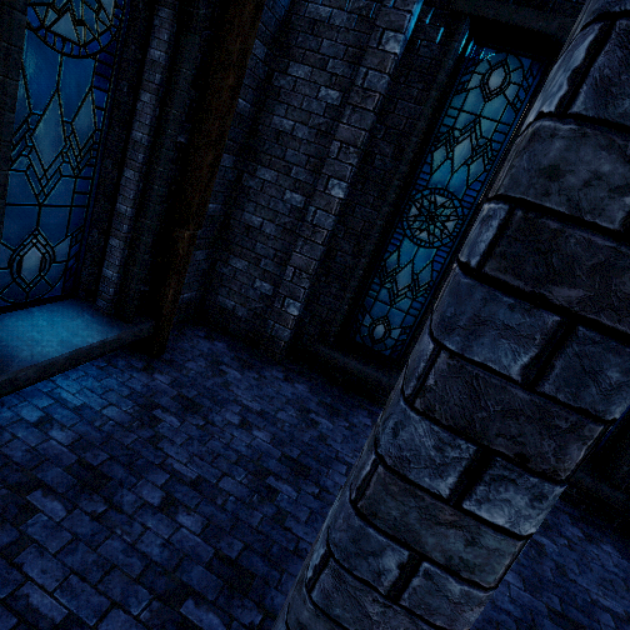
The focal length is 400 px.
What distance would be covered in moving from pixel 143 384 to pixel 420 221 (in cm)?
449

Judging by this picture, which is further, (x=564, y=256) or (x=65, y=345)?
(x=65, y=345)

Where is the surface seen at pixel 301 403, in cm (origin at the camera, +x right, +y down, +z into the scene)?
(-21, 127, 585)

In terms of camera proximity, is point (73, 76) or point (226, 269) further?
point (226, 269)

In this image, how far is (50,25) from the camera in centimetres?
312

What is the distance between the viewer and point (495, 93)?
540 centimetres

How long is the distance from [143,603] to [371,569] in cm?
234

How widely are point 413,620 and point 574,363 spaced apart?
944 millimetres

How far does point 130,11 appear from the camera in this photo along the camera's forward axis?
3.72 meters

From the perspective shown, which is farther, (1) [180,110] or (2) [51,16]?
(1) [180,110]

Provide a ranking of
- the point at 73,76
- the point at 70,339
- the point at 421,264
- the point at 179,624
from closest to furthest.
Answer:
the point at 179,624 < the point at 73,76 < the point at 70,339 < the point at 421,264

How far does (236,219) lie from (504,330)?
5873 mm

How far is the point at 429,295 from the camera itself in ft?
20.5

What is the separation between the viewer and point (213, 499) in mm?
3770

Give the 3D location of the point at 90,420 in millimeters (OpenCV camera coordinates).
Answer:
(-2321, 1083, 4036)

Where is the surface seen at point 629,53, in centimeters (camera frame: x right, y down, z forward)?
(65, -55, 85)

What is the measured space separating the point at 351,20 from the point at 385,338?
15.0ft

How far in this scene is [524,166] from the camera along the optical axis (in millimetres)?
988

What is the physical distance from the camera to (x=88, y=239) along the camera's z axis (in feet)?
14.7

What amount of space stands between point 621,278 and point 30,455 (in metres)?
4.26

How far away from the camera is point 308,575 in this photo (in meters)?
1.48

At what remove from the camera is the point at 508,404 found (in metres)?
1.08

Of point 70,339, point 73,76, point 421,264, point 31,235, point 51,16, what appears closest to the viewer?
point 51,16
